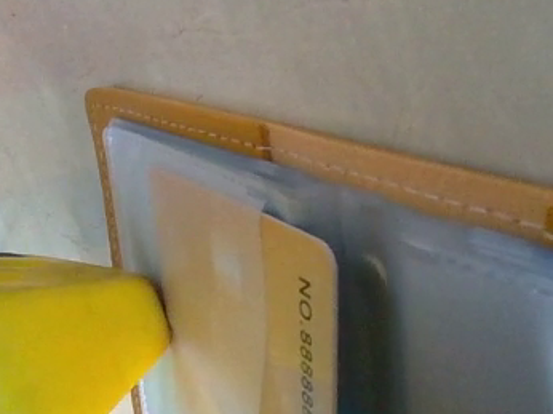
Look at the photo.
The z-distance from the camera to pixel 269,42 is 86 mm.
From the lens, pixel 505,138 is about 62 mm away.
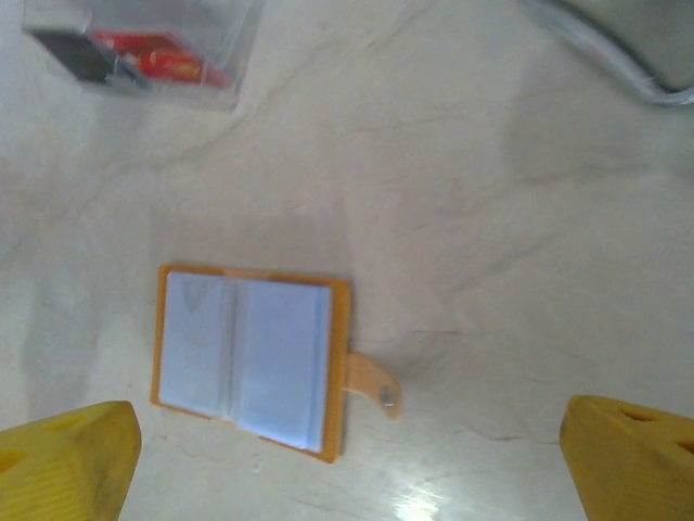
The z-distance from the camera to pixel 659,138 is 177 mm.
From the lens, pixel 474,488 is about 208 mm away.
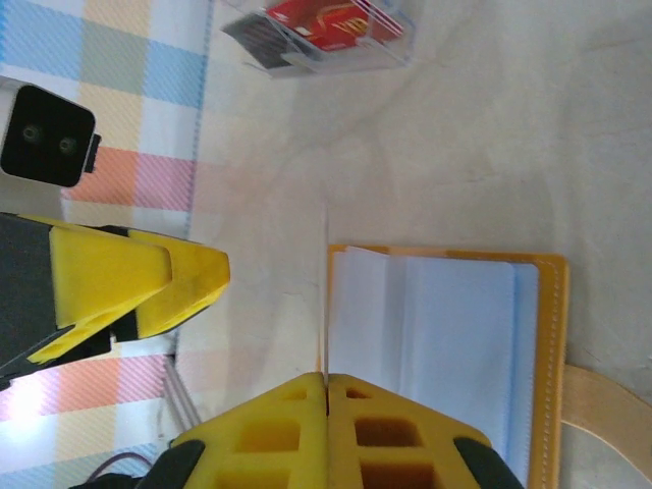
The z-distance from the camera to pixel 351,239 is 267 mm.
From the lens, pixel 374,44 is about 255 mm away.
